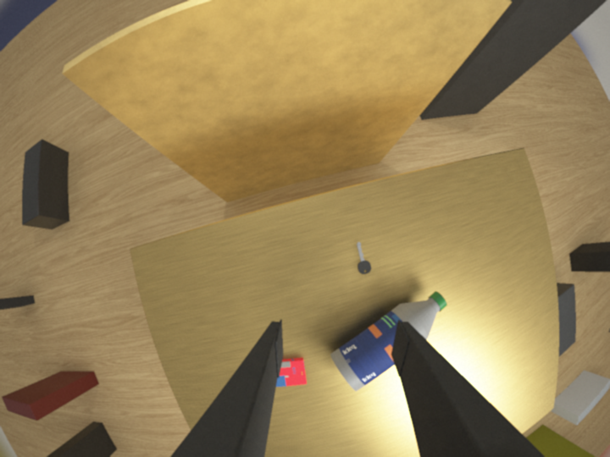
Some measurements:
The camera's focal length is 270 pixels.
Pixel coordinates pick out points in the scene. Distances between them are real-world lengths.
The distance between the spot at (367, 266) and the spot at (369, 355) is 5.2 in.
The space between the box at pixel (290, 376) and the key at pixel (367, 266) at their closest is 6.2 in.
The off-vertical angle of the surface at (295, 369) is 90 degrees.
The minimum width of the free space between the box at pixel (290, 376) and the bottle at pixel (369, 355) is 1.7 in.
